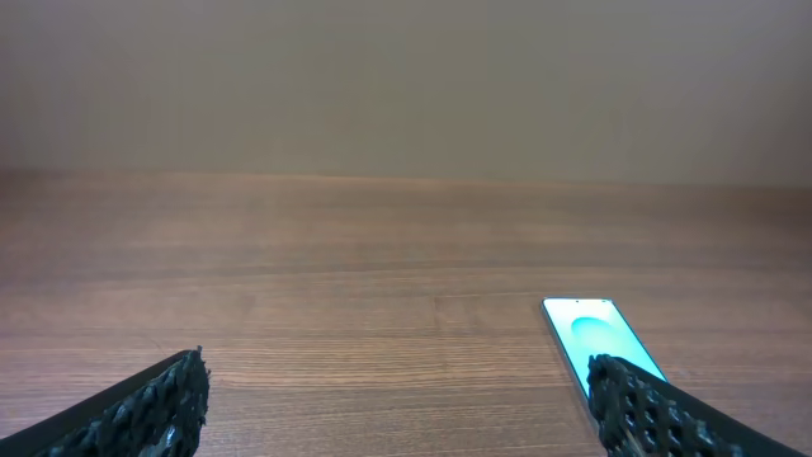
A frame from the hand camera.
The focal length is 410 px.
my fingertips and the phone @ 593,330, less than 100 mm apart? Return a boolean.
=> False
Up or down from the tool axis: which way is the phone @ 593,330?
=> Down
